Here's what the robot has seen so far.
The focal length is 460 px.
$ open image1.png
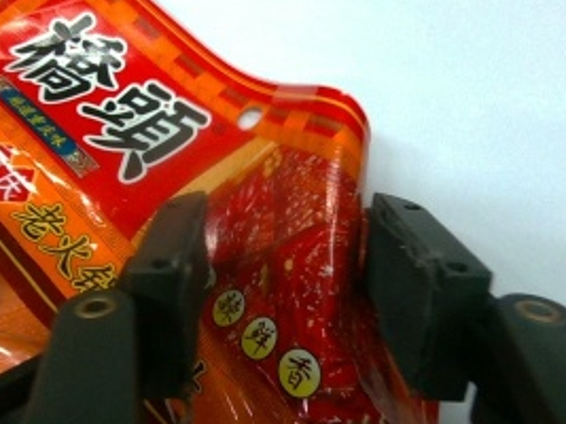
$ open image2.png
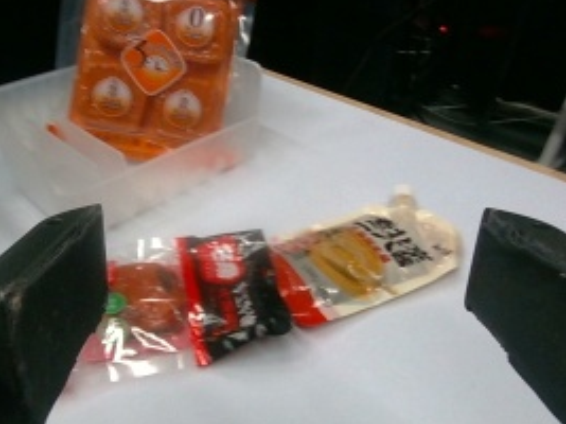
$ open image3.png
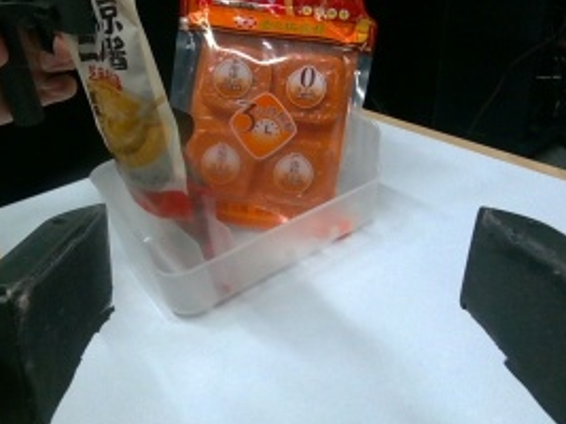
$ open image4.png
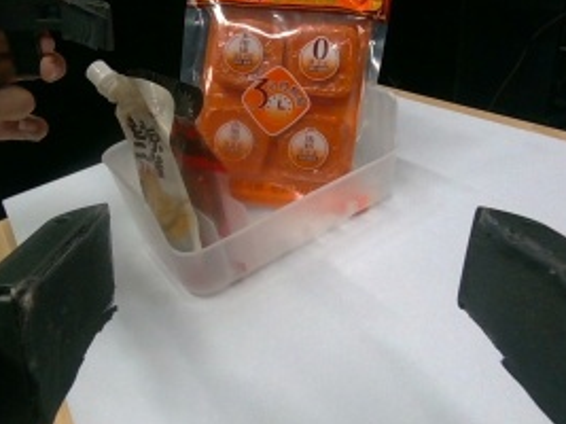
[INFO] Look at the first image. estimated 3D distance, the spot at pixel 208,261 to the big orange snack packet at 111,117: 60 mm.
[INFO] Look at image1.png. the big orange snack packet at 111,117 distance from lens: 127 mm.
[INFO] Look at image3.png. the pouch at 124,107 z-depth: 246 mm.
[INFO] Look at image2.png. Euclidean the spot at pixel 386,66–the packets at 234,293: 1559 mm.
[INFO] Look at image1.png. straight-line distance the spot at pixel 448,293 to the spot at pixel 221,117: 73 mm.
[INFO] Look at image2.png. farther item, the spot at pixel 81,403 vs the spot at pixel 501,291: The spot at pixel 81,403.
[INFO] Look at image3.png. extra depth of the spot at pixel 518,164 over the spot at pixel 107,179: 138 mm.
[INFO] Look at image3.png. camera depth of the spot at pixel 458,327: 332 mm.
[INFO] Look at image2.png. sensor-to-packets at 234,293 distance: 313 mm.
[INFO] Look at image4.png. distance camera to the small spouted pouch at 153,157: 319 mm.
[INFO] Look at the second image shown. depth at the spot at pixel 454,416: 267 mm.
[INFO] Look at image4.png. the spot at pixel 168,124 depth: 301 mm.
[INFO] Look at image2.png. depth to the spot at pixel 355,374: 285 mm.
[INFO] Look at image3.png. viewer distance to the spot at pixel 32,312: 58 mm.
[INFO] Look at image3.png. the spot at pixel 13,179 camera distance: 1306 mm.
